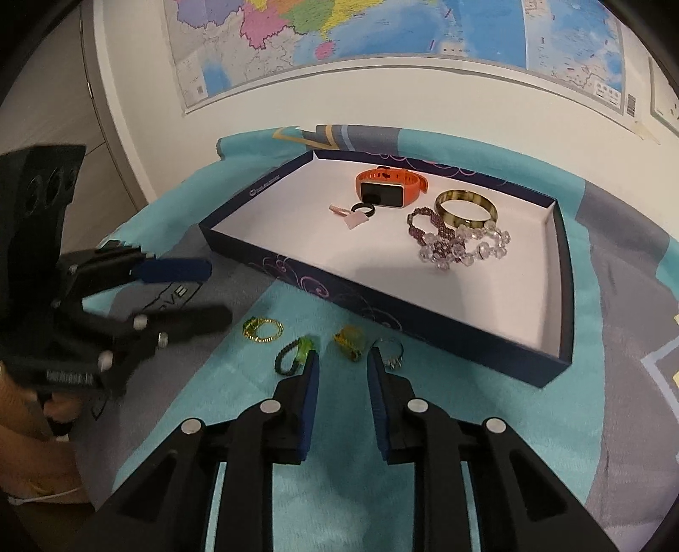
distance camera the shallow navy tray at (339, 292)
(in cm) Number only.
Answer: 15.6
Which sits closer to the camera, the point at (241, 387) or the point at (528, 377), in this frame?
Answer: point at (528, 377)
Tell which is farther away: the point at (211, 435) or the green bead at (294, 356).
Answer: green bead at (294, 356)
